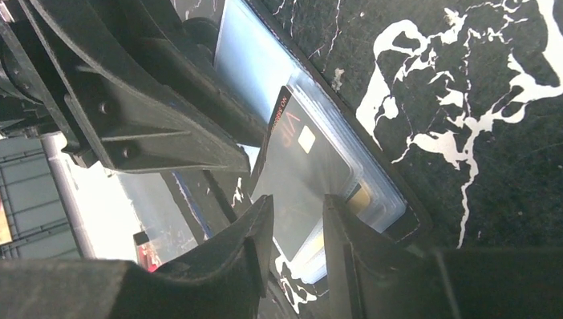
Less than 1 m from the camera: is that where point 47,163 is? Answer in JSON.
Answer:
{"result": false}
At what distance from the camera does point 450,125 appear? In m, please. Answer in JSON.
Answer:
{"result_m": 0.110}
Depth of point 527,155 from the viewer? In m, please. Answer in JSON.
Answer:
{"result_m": 0.093}
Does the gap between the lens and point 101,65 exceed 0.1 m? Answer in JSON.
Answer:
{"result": true}
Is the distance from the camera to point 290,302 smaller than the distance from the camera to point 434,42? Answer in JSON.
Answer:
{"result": false}
